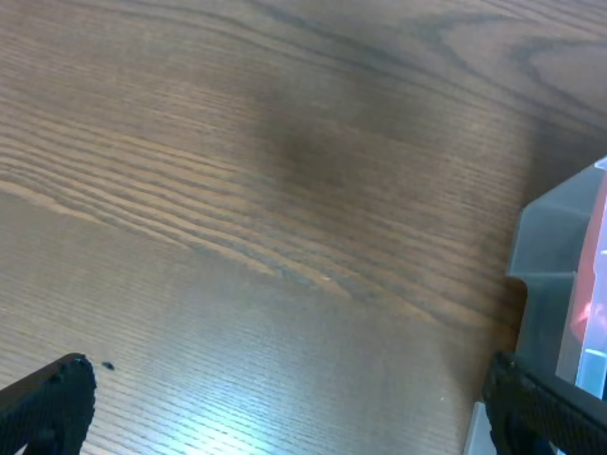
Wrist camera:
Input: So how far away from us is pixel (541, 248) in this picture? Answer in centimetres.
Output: 34.9 centimeters
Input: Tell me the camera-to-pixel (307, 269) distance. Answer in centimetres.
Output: 34.4 centimeters
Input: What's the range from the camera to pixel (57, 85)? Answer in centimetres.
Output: 36.6 centimeters
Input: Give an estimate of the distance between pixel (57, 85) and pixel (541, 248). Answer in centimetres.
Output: 45.1 centimeters
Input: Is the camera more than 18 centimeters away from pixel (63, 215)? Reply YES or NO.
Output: YES
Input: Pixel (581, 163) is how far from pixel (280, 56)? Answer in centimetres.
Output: 28.2 centimeters
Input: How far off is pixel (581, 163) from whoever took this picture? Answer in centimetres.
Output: 36.9 centimeters
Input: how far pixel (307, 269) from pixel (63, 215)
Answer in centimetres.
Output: 21.7 centimeters
